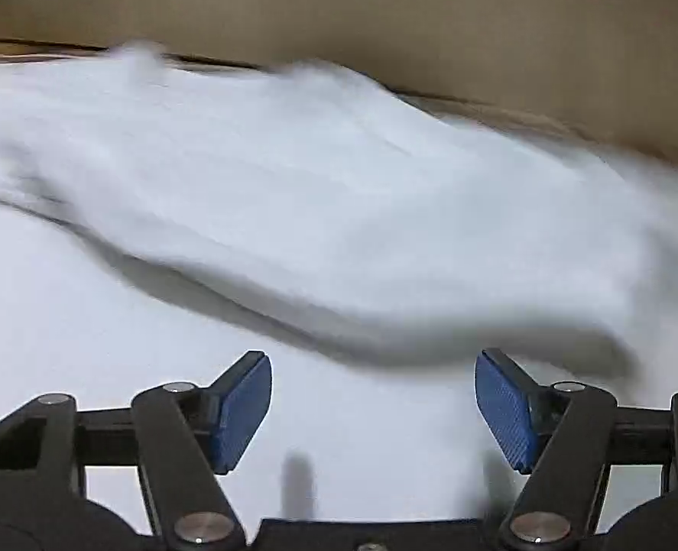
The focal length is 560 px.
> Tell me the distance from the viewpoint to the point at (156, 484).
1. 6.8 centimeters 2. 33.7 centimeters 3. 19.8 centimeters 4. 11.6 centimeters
1. 6.8 centimeters
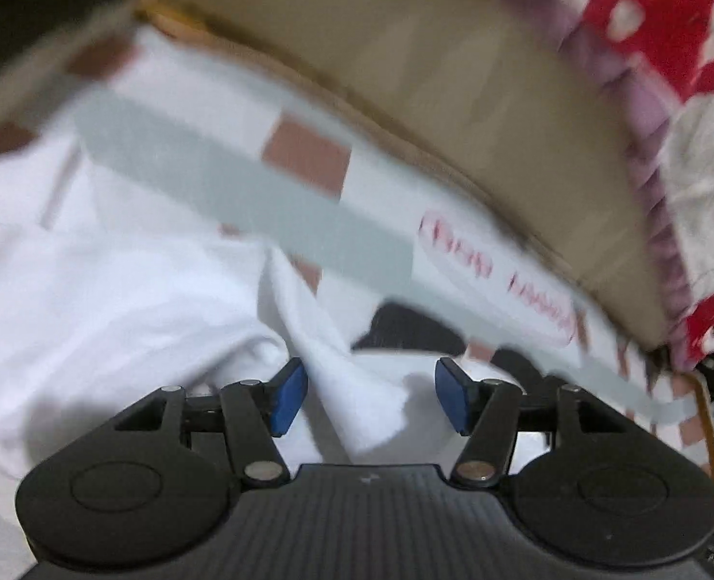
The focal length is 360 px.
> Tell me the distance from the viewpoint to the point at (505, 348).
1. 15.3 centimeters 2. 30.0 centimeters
2. 30.0 centimeters
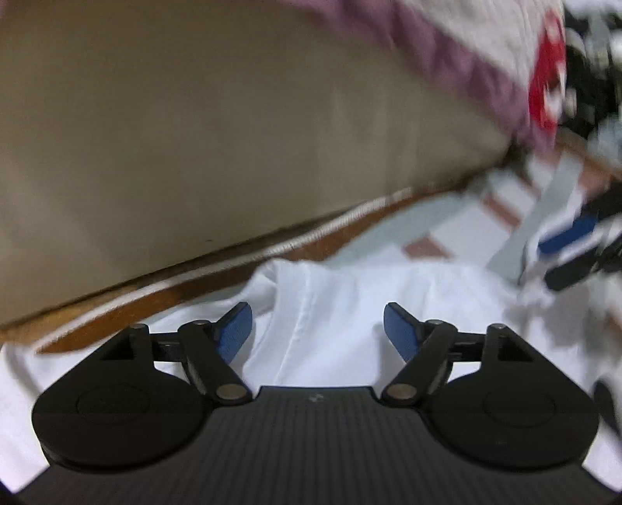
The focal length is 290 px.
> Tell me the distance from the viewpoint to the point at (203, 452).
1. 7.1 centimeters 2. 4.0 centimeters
2. 4.0 centimeters
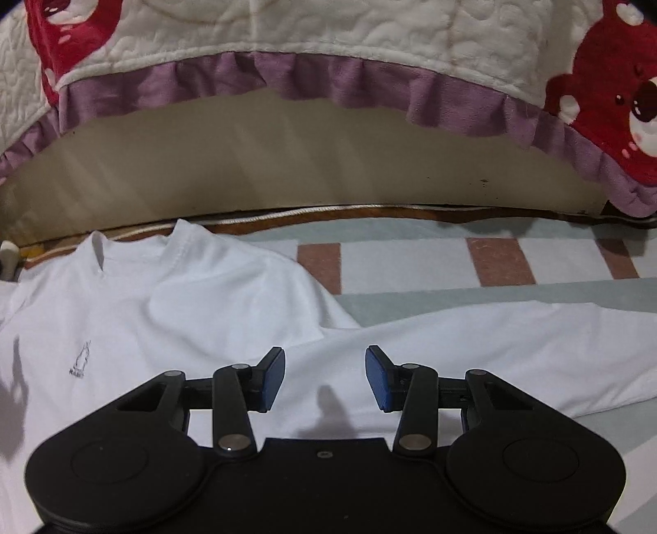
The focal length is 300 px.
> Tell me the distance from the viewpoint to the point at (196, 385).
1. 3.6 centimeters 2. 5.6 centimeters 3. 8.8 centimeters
3. 8.8 centimeters
